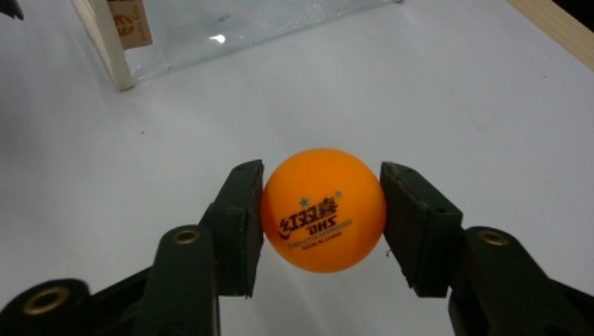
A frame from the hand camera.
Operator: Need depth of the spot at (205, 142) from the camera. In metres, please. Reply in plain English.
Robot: The distance from the camera to the spot at (205, 142) is 0.189 metres.
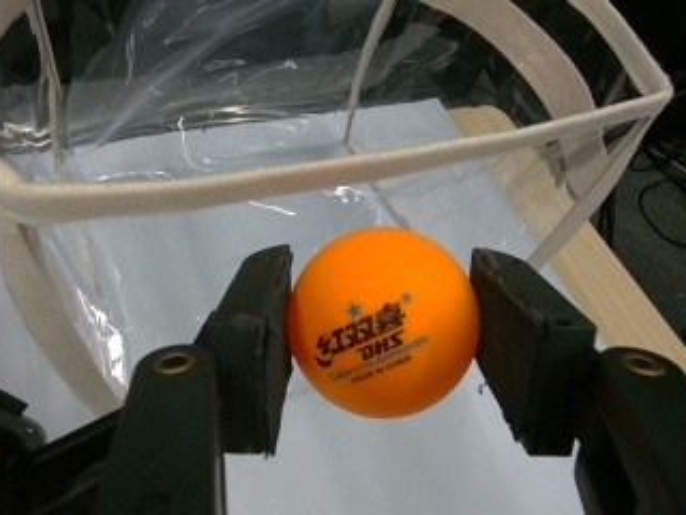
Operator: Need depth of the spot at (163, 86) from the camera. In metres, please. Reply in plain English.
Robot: The distance from the camera to the spot at (163, 86) is 0.314 metres.
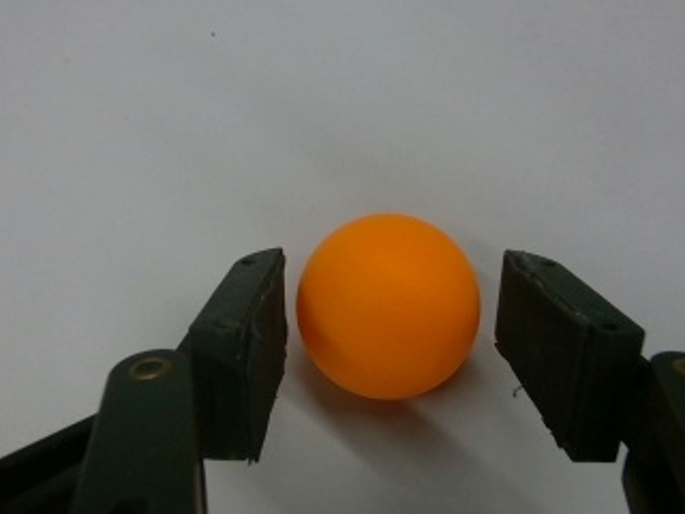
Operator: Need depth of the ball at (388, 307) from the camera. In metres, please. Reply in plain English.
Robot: The distance from the camera to the ball at (388, 307) is 0.078 metres.
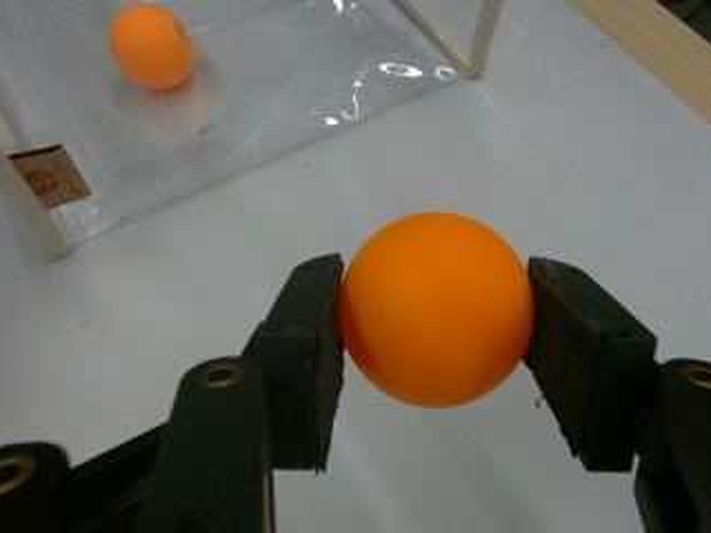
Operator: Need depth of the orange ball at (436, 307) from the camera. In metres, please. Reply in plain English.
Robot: The distance from the camera to the orange ball at (436, 307) is 0.083 metres.
